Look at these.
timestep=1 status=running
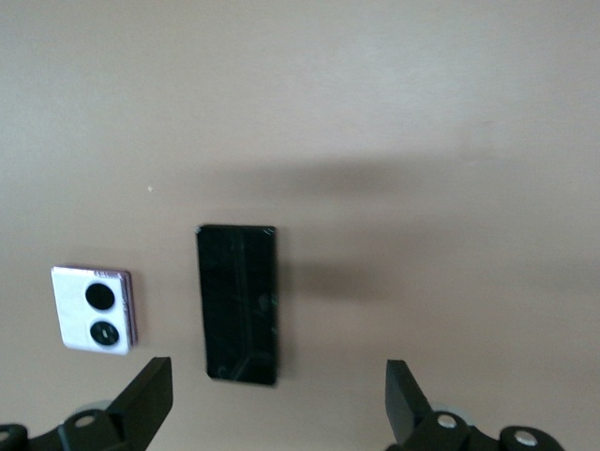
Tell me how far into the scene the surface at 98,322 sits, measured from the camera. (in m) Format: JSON {"estimate_m": 0.36}
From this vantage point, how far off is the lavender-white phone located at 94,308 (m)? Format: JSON {"estimate_m": 0.35}
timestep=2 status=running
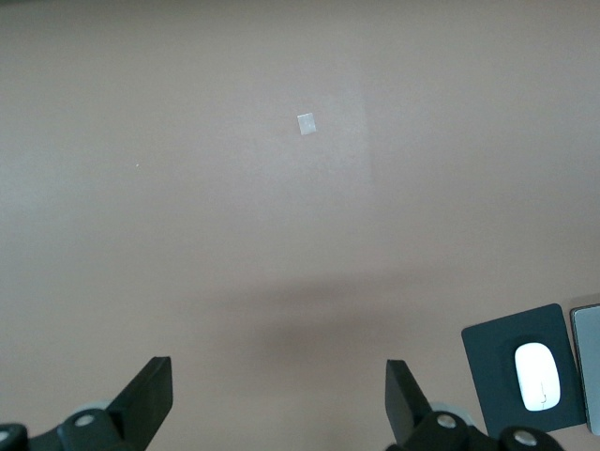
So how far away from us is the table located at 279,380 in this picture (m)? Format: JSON {"estimate_m": 0.60}
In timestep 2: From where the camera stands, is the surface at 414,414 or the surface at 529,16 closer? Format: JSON {"estimate": "surface at 414,414"}
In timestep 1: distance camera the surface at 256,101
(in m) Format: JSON {"estimate_m": 0.29}
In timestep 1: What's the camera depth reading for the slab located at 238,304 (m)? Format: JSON {"estimate_m": 0.33}
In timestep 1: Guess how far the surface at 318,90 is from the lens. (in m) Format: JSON {"estimate_m": 0.28}
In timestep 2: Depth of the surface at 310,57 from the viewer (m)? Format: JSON {"estimate_m": 0.56}
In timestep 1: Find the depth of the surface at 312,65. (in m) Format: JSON {"estimate_m": 0.28}
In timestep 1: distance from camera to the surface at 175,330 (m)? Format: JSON {"estimate_m": 0.36}
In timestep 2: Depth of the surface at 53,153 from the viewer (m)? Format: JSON {"estimate_m": 0.58}
